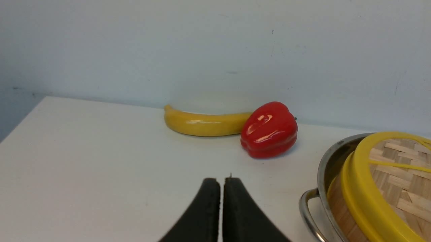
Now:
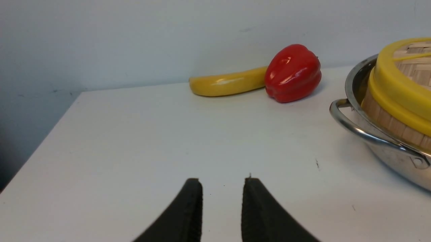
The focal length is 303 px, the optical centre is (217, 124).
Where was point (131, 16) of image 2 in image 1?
[115, 33]
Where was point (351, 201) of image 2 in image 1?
out of view
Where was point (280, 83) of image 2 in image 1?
[256, 141]
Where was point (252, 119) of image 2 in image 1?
[220, 172]
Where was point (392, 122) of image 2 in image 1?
[355, 229]
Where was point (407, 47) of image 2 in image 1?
[383, 146]
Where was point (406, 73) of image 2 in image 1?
[379, 184]
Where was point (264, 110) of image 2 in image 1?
[235, 163]
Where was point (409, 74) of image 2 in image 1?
[381, 187]
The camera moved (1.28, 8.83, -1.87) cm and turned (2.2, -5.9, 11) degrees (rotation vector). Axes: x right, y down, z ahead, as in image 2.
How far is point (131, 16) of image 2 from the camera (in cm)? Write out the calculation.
Same point in image 1: (115, 33)
Lens distortion: small
Corrected for the turn = (115, 33) rotated by (-2.2, 5.9, -11) degrees = (136, 65)
Disparity in y = 65 - 16 = 49 px
Pixels from centre = 65 - 124 = -59 px
Depth = (focal length * move down - pixels from centre * move ahead) / disparity = (303 * 8.83 - (-59) * (-1.87)) / 49 = (2675.49 - 110.33) / 49 = 2565.16 / 49 = 52.4 cm
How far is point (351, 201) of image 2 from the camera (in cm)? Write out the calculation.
Same point in image 1: out of view, so can't triangulate
Depth by eye ≈ 31.4 cm
